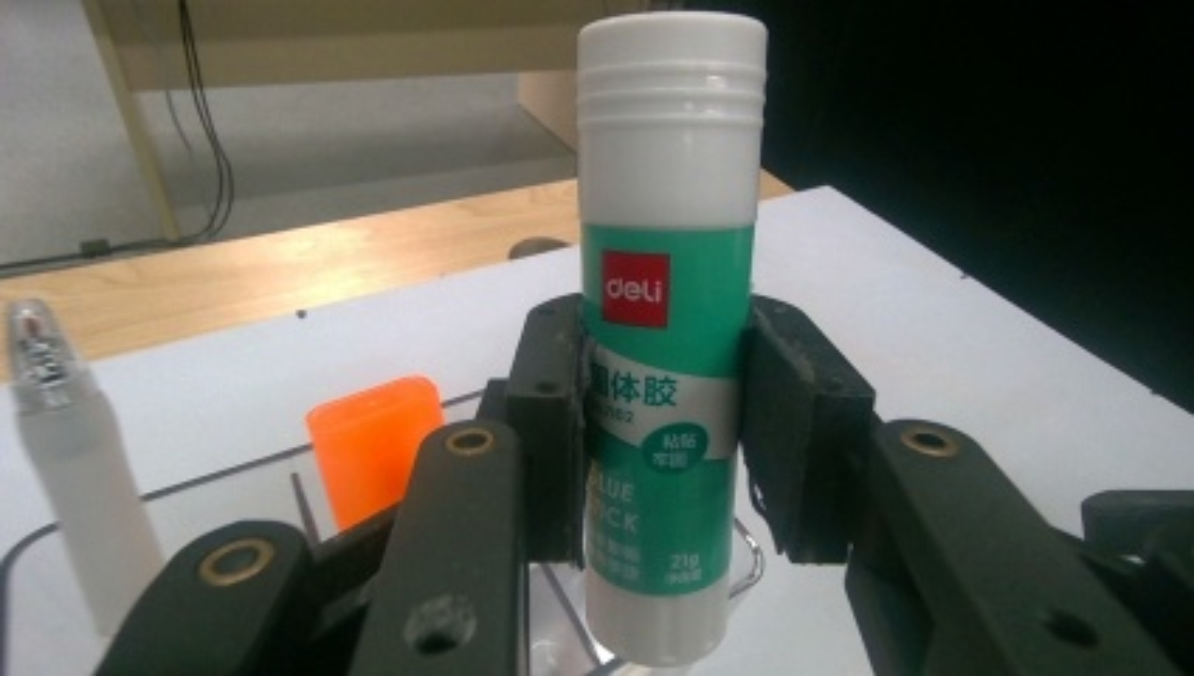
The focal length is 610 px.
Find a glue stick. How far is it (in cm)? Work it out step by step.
Pixel: (674, 71)
Opposite edges: (592, 339), (739, 339)
Size in the image = 739 - 592 = 147 px
True size ≈ 2.0 cm
Distance = focal length × true size / size in the image = 610 × 2.0 / 147 = 8.3 cm
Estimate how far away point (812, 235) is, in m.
0.438
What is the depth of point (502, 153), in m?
1.933
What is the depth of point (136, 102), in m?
1.237
